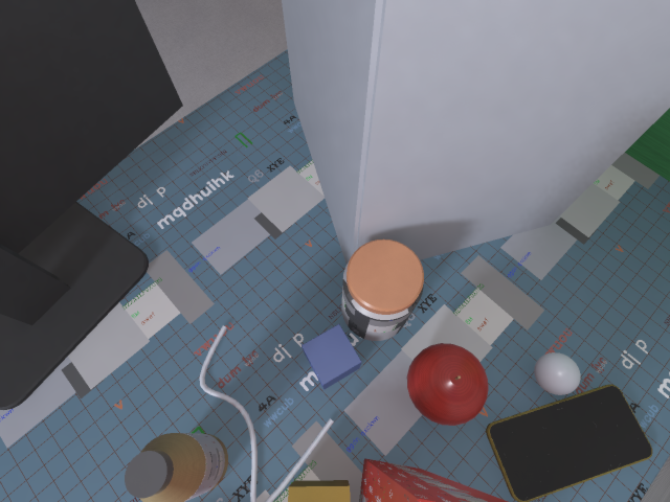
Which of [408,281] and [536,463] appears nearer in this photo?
[408,281]

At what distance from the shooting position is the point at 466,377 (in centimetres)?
38.4

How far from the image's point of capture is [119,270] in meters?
0.493

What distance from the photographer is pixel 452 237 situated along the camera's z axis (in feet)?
1.548

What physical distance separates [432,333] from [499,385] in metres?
0.088

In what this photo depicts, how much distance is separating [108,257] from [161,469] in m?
0.293

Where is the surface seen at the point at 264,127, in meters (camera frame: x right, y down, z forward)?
(-0.102, -0.179, 0.595)

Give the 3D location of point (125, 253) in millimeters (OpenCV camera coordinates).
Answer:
(-255, 3, 502)

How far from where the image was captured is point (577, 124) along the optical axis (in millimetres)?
324

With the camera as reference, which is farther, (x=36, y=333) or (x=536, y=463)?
(x=36, y=333)

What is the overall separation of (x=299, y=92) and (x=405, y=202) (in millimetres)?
247

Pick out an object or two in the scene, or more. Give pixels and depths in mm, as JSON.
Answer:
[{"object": "jar", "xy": [381, 289], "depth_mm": 371}, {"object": "ball", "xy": [557, 373], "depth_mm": 415}, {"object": "phone", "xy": [567, 442], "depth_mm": 418}]

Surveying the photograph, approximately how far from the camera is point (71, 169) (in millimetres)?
431

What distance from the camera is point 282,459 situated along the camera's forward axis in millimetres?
419

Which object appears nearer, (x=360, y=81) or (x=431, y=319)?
(x=360, y=81)

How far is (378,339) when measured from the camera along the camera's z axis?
1.493 ft

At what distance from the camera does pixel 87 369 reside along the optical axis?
17.95 inches

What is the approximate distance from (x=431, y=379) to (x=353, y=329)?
105 millimetres
